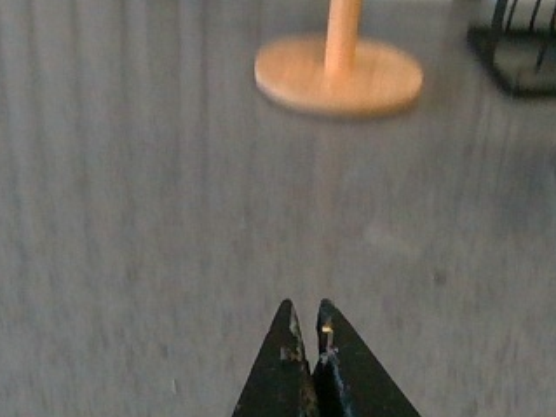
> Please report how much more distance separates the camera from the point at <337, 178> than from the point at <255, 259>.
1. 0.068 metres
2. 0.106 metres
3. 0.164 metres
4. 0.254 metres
1
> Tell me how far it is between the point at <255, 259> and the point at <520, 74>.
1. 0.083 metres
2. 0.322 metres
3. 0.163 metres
2
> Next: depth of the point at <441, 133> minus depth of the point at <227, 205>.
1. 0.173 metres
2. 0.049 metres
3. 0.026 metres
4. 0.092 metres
4
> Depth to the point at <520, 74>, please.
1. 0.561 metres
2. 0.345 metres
1
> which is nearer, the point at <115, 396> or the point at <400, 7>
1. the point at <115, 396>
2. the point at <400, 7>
1
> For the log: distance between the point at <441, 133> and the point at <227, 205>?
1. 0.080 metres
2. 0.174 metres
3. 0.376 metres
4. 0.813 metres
2
